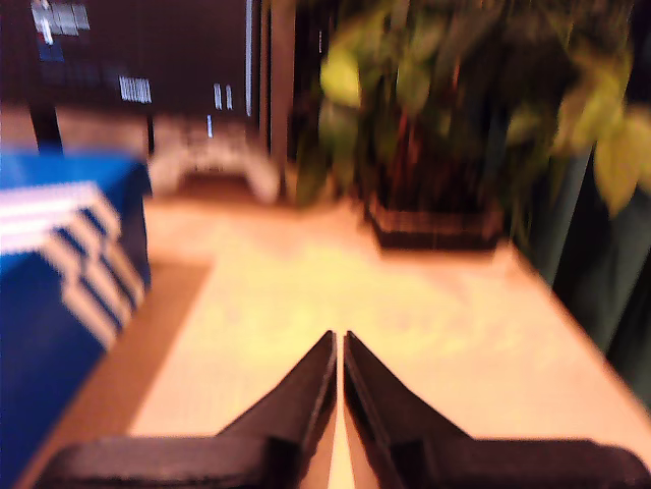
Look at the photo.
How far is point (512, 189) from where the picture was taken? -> About 448 mm from the camera.
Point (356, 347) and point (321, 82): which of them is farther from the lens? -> Farther: point (321, 82)
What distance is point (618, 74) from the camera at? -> 339 mm from the camera.
